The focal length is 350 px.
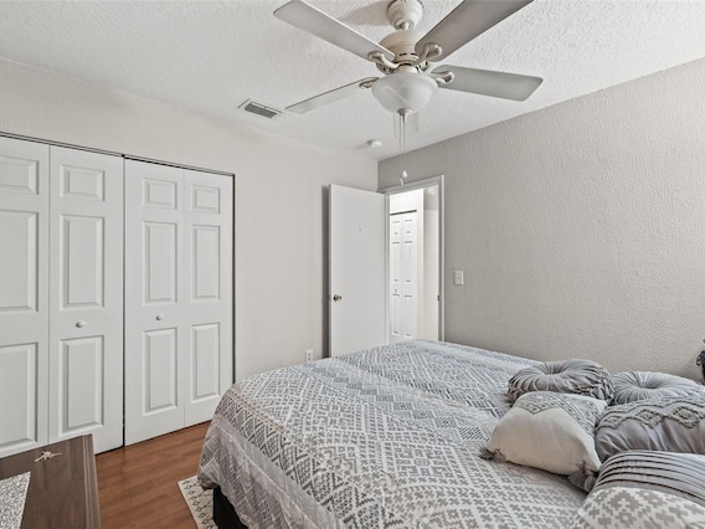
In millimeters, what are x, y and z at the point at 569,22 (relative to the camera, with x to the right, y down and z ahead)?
(1064, -1183, 1700)

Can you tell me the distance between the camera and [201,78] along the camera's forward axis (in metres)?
2.28

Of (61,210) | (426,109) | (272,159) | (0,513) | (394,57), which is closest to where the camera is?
(0,513)

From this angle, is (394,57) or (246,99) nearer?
(394,57)

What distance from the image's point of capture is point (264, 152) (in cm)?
319

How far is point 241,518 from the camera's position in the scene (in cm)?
143

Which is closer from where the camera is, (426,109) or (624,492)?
(624,492)

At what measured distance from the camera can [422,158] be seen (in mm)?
3553

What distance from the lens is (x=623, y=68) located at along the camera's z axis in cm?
211

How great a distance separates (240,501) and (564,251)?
2.55 metres

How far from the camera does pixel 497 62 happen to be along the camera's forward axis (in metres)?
2.04

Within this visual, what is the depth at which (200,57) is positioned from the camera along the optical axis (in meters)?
2.05

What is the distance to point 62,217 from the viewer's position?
226cm

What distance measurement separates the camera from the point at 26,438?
2.17 m

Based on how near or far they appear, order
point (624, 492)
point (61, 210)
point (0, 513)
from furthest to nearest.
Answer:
1. point (61, 210)
2. point (0, 513)
3. point (624, 492)

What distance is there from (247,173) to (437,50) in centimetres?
210

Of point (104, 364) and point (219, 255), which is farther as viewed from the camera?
point (219, 255)

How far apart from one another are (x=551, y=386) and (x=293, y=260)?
2.47 meters

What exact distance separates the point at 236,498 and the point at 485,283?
7.87 ft

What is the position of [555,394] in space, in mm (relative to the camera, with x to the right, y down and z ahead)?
(683, 435, 1164)

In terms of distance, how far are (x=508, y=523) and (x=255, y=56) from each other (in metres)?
2.34

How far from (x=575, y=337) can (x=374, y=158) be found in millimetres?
2653

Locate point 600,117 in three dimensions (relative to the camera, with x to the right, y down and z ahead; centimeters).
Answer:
(171, -101, 239)
